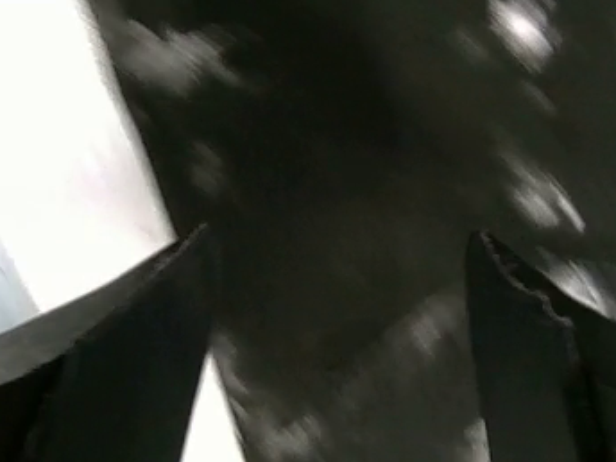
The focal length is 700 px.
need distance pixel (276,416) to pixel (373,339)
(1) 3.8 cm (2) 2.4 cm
(1)
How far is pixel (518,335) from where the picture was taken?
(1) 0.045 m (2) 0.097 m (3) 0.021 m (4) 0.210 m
(2)
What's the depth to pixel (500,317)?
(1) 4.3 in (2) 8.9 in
(1)
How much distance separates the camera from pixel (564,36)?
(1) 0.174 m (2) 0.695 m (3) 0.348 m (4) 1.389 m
(1)
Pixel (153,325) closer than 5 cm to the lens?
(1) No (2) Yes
(1)
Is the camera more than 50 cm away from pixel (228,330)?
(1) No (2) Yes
(1)
